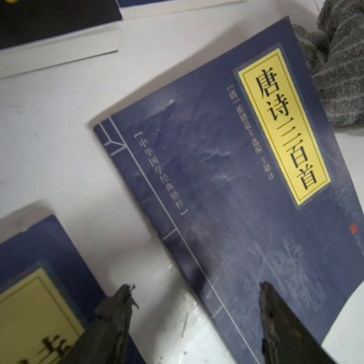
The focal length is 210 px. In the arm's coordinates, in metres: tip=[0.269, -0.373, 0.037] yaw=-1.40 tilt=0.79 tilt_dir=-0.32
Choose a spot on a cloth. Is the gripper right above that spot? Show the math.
Cloth: at (348, 66)
Spot straight below the gripper: (173, 280)
Error right in the picture ≈ 0.126 m
Error up in the picture ≈ 0.140 m
Picture right, in the arm's axes = (cos(yaw), sin(yaw)) = (cos(-1.40), sin(-1.40)) = (0.170, -0.985)
Picture up, in the arm's axes = (-sin(yaw), cos(yaw)) = (0.985, 0.170)
Move = error right * picture right + error up * picture up = 0.126 * (0.170, -0.985) + 0.140 * (0.985, 0.170) = (0.159, -0.100) m
Goal = tip + move = (0.269, -0.373) + (0.159, -0.100) = (0.428, -0.473) m
Distance to move = sqrt(0.159^2 + (-0.100)^2) = 0.188 m
Lined up (within 0.02 m)? 0.188 >= 0.02, so no
